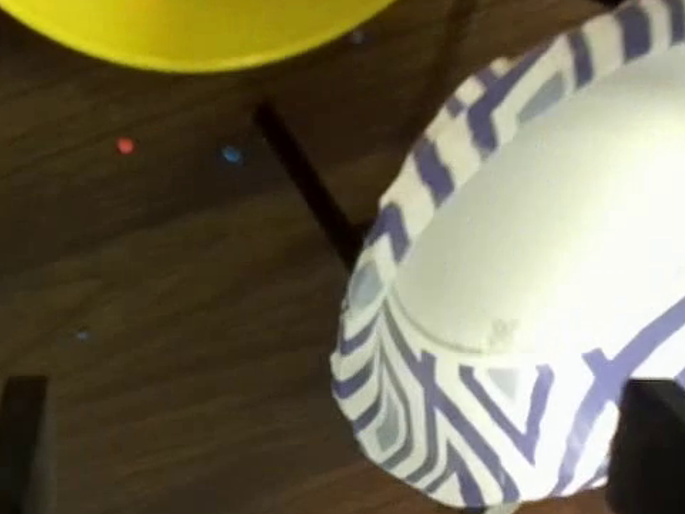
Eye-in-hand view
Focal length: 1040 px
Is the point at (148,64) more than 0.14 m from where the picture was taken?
Yep.
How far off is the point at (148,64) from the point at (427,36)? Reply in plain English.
Taking depth into account, the point at (427,36) and the point at (148,64) are 0.129 m apart.
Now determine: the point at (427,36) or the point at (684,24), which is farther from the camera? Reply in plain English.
Checking the point at (427,36) against the point at (684,24), the farther from the camera turns out to be the point at (427,36).
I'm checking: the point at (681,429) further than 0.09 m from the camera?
Yep.
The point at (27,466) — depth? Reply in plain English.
The range from the camera to the point at (27,466) is 0.123 m.
